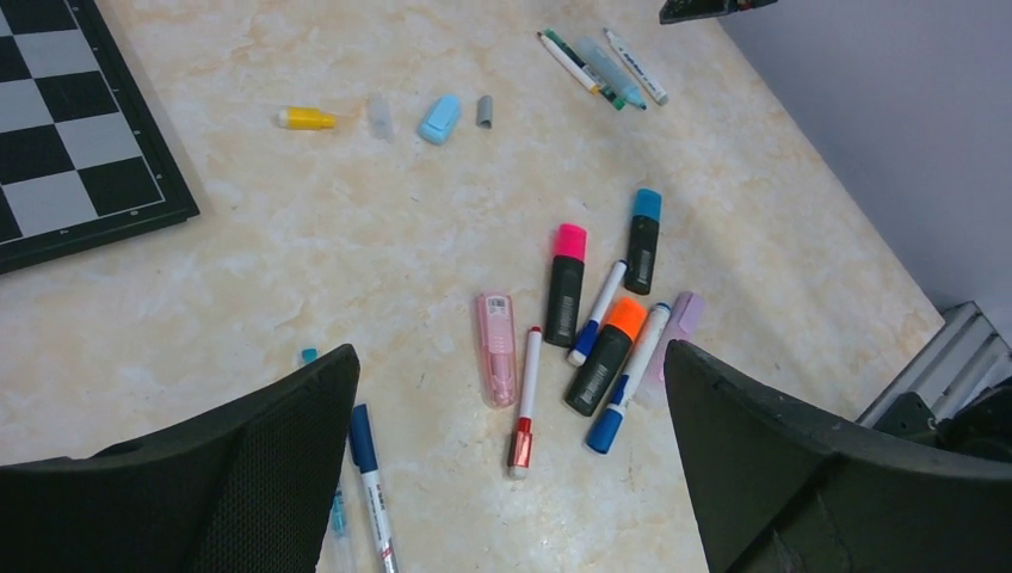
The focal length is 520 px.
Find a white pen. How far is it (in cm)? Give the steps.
Location: (619, 47)
Edge pixels: (604, 28), (665, 102)
Apparent size = √((665 - 604)² + (102 - 28)²) = 96 px
Physical size ≈ 11.3 cm
Distance from the camera = focal length · physical size / apparent size = 520 · 11.3 / 96 = 61.2 cm
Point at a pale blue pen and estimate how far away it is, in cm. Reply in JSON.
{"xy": [339, 540], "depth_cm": 30.2}
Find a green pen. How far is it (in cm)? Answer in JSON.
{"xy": [609, 94], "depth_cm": 54.1}
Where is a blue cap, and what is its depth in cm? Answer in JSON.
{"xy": [648, 197], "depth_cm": 48.5}
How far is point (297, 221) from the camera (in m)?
0.37
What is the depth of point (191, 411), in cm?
30.3
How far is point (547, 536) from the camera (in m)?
0.35
